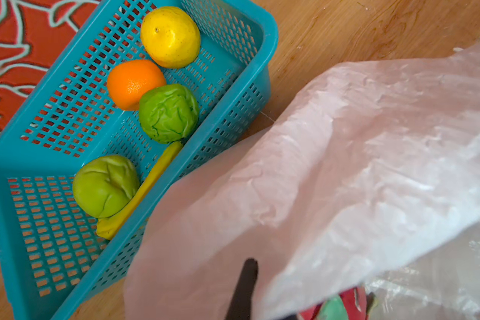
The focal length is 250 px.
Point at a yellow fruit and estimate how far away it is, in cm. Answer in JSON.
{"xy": [168, 29], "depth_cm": 32.2}
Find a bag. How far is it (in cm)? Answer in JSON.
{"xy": [401, 147], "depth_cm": 9.1}
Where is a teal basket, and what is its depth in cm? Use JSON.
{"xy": [69, 126], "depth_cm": 37.3}
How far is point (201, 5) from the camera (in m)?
0.31
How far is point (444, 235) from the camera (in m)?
0.08
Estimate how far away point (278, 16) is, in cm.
35.1
